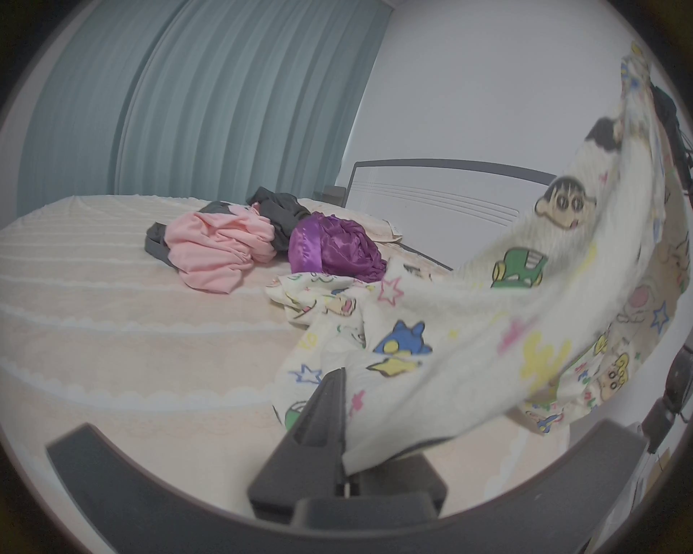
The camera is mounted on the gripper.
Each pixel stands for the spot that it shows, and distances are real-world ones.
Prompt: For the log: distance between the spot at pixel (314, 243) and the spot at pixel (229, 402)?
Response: about 25.8 cm

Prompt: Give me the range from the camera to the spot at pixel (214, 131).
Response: about 90.7 cm

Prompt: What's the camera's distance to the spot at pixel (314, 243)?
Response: about 31.4 cm

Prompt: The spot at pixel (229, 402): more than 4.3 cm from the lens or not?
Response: yes

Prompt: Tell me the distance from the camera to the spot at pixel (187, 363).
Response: about 11.4 cm

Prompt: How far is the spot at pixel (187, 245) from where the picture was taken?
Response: about 19.7 cm

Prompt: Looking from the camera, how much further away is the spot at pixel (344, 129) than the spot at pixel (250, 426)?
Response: about 126.1 cm

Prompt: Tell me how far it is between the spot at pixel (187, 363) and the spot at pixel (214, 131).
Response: about 153.2 cm

